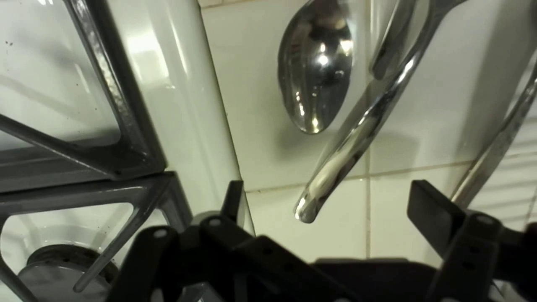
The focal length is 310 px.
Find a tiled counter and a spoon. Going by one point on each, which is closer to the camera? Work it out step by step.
Tiled counter: at (273, 167), depth ~ 19.4 cm
Spoon: at (315, 71), depth ~ 13.9 cm
Depths: 13.9 < 19.4
Answer: spoon
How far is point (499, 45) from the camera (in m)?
0.155
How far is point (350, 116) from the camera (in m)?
0.175
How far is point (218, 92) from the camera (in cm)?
17.0
